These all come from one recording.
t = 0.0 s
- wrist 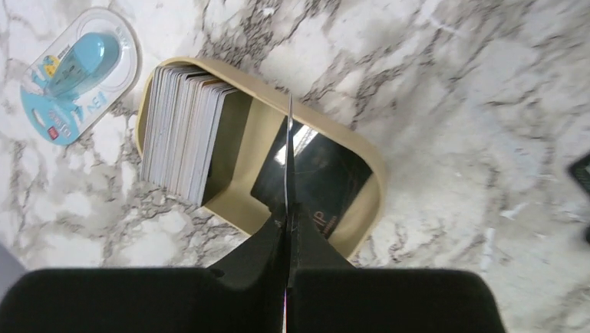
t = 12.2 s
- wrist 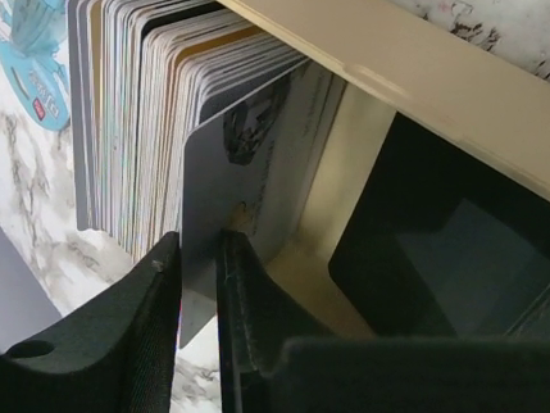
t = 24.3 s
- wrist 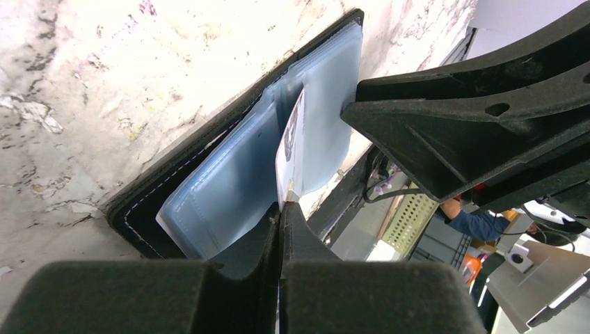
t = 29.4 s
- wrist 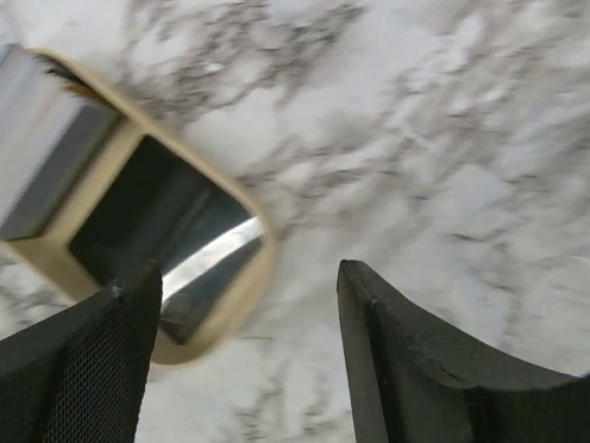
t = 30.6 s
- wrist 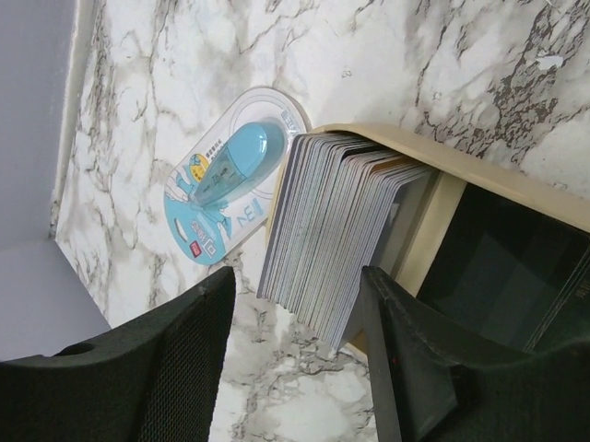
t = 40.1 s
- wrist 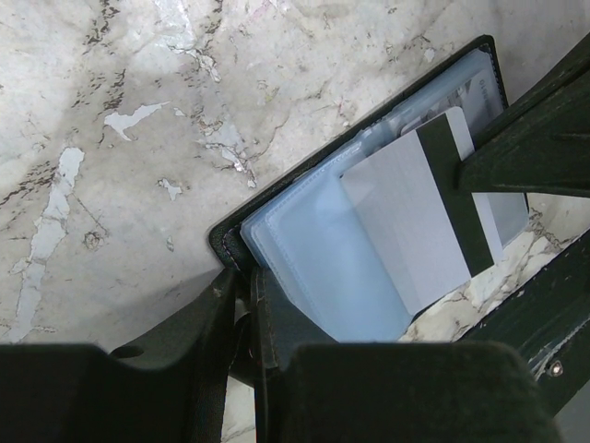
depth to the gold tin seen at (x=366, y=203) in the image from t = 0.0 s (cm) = 25.0
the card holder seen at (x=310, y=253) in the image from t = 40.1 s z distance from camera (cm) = 15.9
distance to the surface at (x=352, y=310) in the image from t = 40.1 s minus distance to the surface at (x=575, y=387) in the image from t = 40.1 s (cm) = -13.6
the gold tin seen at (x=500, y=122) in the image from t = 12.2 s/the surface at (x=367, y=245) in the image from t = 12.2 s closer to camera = gold tin seen at (x=500, y=122) in the image from t = 12.2 s
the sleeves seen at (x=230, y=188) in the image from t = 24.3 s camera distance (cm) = 12.0
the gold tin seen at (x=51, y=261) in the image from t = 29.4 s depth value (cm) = 28.6
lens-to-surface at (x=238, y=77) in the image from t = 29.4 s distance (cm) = 29.2
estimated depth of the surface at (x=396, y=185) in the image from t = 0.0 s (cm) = 24.6
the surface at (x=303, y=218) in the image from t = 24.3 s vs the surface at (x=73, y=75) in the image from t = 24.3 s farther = surface at (x=303, y=218) in the image from t = 24.3 s
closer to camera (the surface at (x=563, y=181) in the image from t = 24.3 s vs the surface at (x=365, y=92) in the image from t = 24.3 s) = surface at (x=563, y=181) in the image from t = 24.3 s
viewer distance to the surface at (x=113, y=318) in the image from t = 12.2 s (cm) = 8.6
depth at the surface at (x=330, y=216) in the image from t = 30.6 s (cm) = 16.4
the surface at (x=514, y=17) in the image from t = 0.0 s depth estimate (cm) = 19.2
